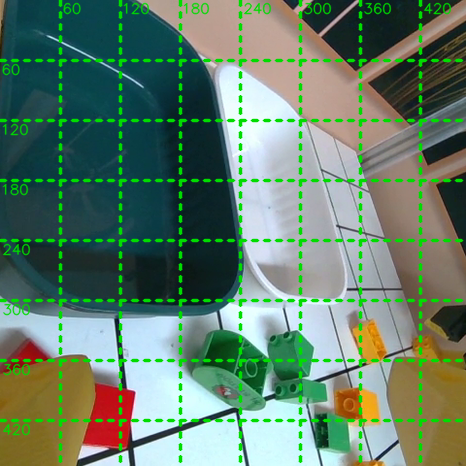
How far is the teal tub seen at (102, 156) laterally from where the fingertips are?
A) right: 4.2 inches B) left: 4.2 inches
B
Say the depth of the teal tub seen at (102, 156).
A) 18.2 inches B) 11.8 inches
B
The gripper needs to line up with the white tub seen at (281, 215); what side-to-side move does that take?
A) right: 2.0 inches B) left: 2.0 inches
A
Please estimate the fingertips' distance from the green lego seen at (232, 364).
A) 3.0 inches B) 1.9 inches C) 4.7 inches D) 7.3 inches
D
